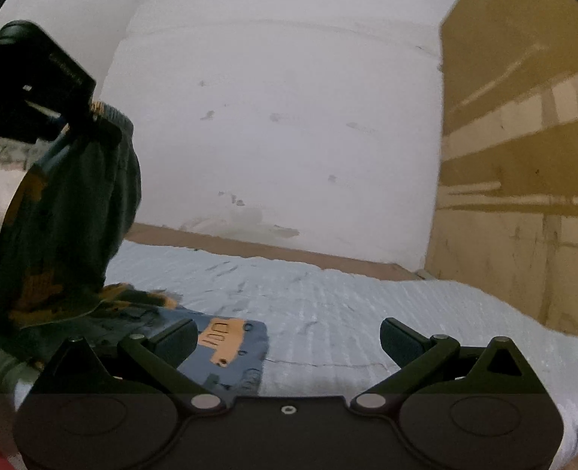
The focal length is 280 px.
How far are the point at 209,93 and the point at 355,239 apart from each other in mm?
1286

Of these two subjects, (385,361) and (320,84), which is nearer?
(385,361)

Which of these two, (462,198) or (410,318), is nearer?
(410,318)

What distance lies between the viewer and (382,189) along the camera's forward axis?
1.55m

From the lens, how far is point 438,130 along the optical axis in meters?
1.49

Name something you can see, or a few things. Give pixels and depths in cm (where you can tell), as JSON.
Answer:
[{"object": "pale blue ribbed sheet", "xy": [342, 305], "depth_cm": 46.2}, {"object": "pants", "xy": [71, 226]}]

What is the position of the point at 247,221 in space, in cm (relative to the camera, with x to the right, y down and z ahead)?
(-24.1, -7.7, 162.5)

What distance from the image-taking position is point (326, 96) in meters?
1.54

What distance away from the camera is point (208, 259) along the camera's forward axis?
67.1 cm

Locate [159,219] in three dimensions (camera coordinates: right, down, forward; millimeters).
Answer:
(-830, -108, 1672)

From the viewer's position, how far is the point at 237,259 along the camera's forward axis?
0.72 metres

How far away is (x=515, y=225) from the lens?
75.2 centimetres

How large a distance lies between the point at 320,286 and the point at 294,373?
0.33 m

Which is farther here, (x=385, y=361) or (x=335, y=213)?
(x=335, y=213)

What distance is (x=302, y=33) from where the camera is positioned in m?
1.52

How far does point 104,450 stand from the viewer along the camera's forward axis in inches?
1.28

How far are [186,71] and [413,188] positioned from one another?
1649 millimetres

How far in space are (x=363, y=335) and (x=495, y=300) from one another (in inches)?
18.35
